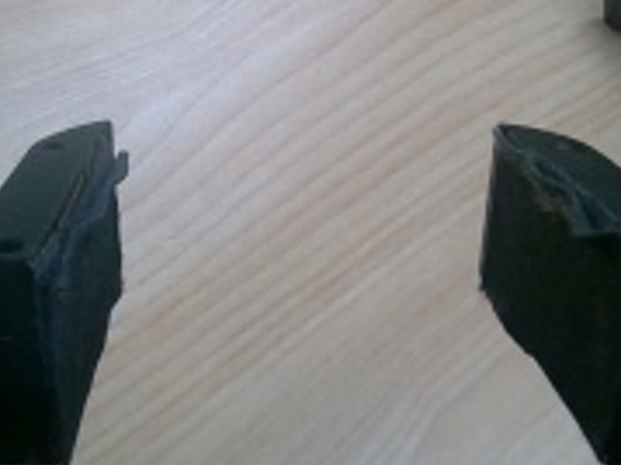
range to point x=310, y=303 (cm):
22.2
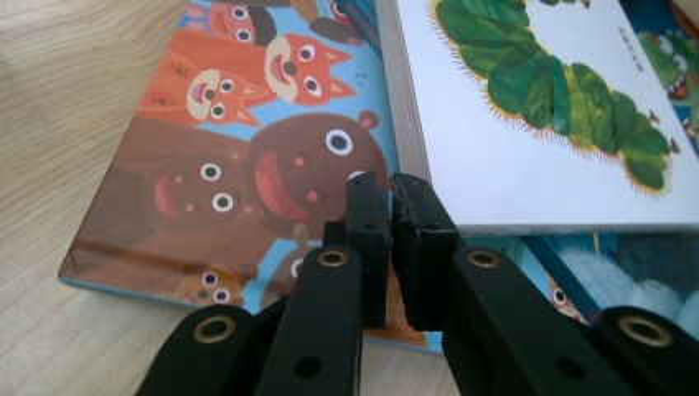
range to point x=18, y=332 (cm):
9.4
